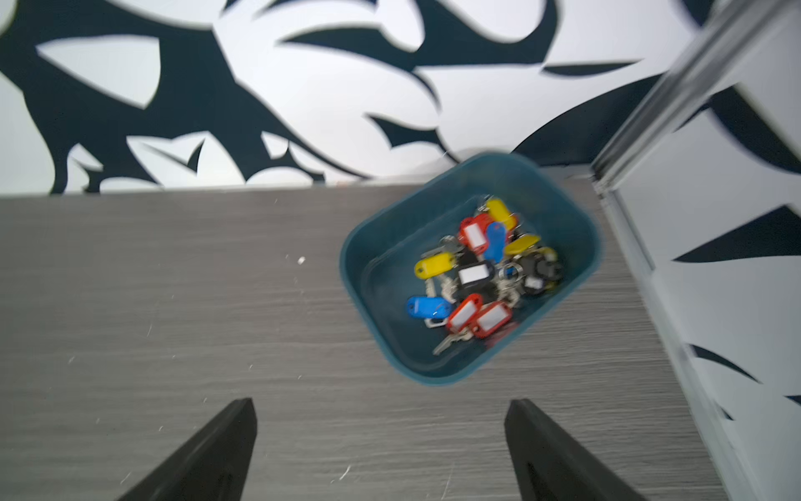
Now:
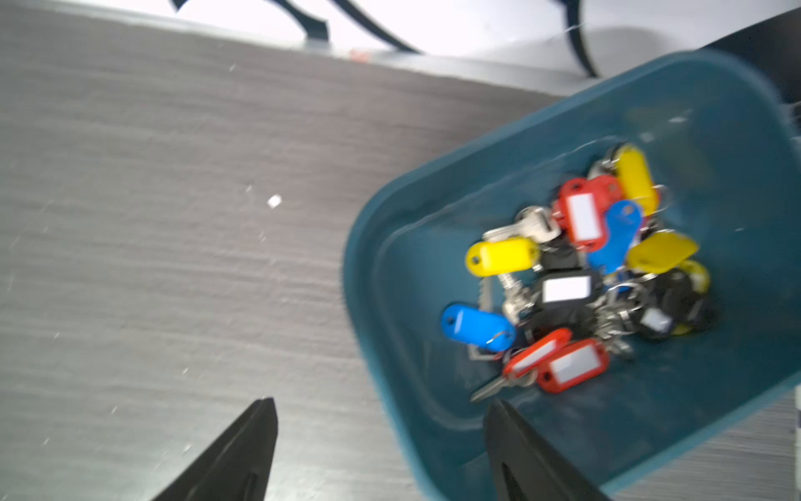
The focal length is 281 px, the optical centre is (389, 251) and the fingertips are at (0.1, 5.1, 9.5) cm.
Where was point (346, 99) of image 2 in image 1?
[337, 204]
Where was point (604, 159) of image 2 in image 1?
[480, 206]
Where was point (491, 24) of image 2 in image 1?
[404, 159]
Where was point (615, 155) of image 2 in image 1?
[485, 203]
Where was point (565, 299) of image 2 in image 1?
[475, 280]
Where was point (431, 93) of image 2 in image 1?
[383, 193]
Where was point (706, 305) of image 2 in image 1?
[556, 266]
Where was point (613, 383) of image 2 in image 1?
[516, 323]
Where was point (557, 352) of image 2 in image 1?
[479, 312]
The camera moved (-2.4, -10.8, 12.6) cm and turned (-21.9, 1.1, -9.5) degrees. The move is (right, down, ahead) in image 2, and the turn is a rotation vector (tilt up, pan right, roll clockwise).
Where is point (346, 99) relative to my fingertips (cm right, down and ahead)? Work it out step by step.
Match in image 1: (337, 204)
Lens distortion: small, but non-square pixels can throw off triangulation
Depth ~ 22.1 cm
Right of the camera ~ -3.4 cm
Down from the camera ~ -11.2 cm
Offset = (right, down, depth) - fingertips = (-3.4, -11.2, 22.1) - (0.1, 5.1, 9.5) = (-3.5, -16.3, 12.6) cm
Is that point where the fingertips would close? no
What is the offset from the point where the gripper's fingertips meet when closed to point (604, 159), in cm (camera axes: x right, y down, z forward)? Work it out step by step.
Match in image 1: (480, 206)
Lens distortion: small
With the camera's turn undone = (480, 206) rotated by (21.9, -1.1, 9.5) degrees = (503, 102)
Shift in x = 503 - 604 = -101 px
Pixels from centre = 503 - 389 = 114 px
Depth = (focal length * move right - pixels from centre * move ahead) / shift = (281 * (-2.4) - 114 * 12.6) / (-101) = (-674.4 - 1436.4) / (-101) = -2110.8 / (-101) = 20.9 cm
Right of the camera ~ 16.1 cm
Down from the camera ~ -6.4 cm
Offset = (right, down, depth) - fingertips = (16.1, -6.4, 20.9) - (0.1, 5.1, 9.5) = (16.0, -11.5, 11.4) cm
Is that point where the fingertips would close? no
